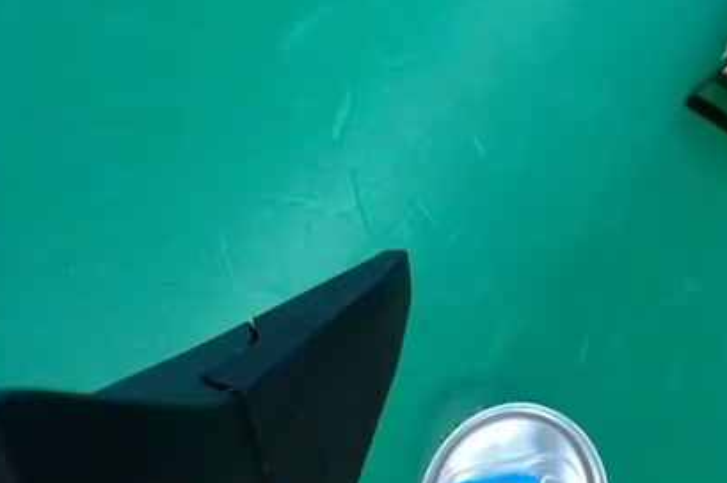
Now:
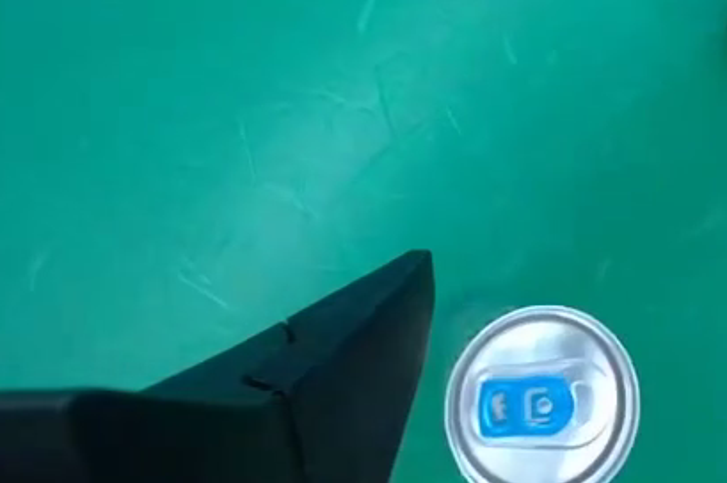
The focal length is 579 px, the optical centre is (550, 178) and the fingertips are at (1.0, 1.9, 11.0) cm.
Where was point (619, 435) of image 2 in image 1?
out of view
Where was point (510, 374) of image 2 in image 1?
[480, 473]
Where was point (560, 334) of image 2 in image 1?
[529, 431]
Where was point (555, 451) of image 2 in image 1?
out of view
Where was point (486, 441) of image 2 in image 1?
out of view
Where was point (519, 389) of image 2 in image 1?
out of view
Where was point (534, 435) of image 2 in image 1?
out of view
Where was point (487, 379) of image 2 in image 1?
[459, 480]
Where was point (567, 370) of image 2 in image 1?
[537, 465]
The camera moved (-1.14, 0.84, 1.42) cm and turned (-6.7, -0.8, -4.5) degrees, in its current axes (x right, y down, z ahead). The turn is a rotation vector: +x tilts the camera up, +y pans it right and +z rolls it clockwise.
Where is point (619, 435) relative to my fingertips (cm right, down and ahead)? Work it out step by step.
Same point in image 1: out of view, so can't triangulate
Estimated depth ~ 16.8 cm
Right of the camera = (x - centre x) * depth / focal length = (619 - 550) * 16.8 / 579 = 2.0 cm
Down from the camera = (y - centre y) * depth / focal length = (435 - 178) * 16.8 / 579 = 7.5 cm
Offset = (right, down, depth) - fingertips = (2.0, 7.5, 16.8) - (1.0, 1.9, 11.0) = (1.0, 5.6, 5.8) cm
If I closed now, would that point be between the fingertips? no
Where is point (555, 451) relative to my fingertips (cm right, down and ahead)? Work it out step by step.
Same point in image 1: out of view, so can't triangulate
Estimated depth ~ 16.6 cm
Right of the camera = (x - centre x) * depth / focal length = (555 - 550) * 16.6 / 579 = 0.1 cm
Down from the camera = (y - centre y) * depth / focal length = (451 - 178) * 16.6 / 579 = 7.8 cm
Offset = (right, down, depth) - fingertips = (0.1, 7.8, 16.6) - (1.0, 1.9, 11.0) = (-0.9, 5.9, 5.6) cm
If I closed now, would that point be between the fingertips? no
